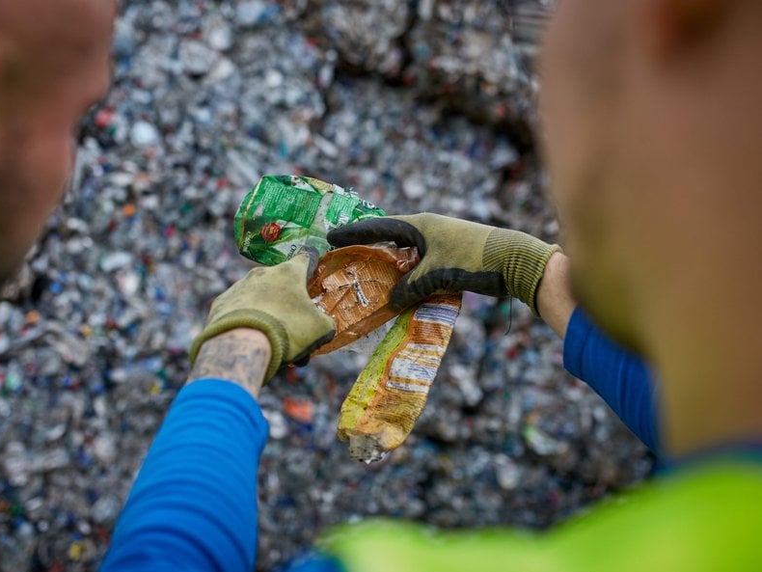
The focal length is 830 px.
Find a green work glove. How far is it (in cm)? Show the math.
Position in the image: (456, 257)
Endpoints: (327, 235), (541, 270)
Apparent size = √((541 - 327)² + (270 - 235)²) = 217 px
True size ≈ 21.3 cm
Distance = focal length × true size / apparent size = 830 × 21.3 / 217 = 81.5 cm
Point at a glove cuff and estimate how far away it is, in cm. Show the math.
Position in the image: (248, 322)
Endpoints: (204, 328), (287, 340)
Apparent size = √((287 - 204)² + (340 - 328)²) = 84 px
True size ≈ 7.5 cm
Distance = focal length × true size / apparent size = 830 × 7.5 / 84 = 74.1 cm
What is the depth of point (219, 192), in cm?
111.2
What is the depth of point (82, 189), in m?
1.074
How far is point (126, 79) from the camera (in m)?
1.125
